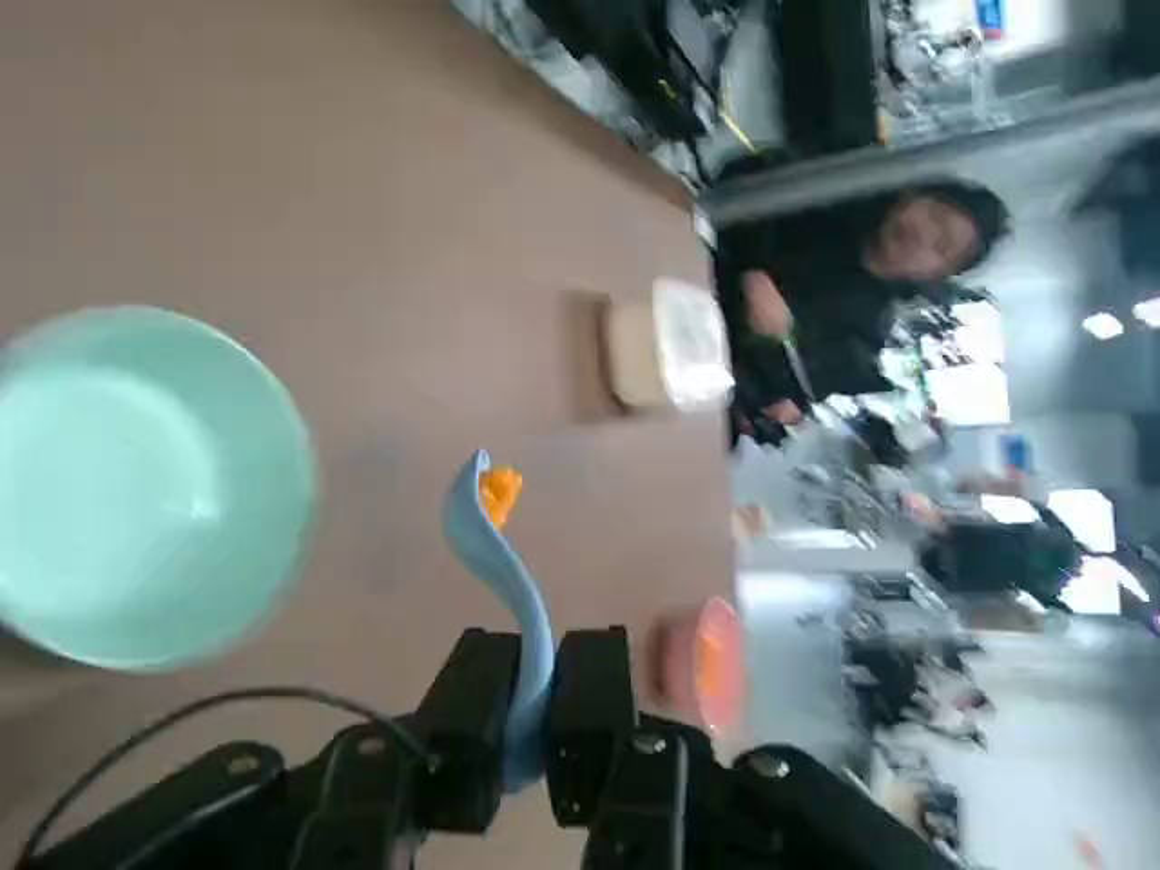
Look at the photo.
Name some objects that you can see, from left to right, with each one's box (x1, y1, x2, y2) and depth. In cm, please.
mint green bowl: [0, 308, 315, 671], 27.7 cm
beige plastic container: [605, 279, 734, 411], 63.8 cm
pink bowl: [651, 596, 743, 734], 67.9 cm
orange food piece: [694, 633, 723, 698], 78.0 cm

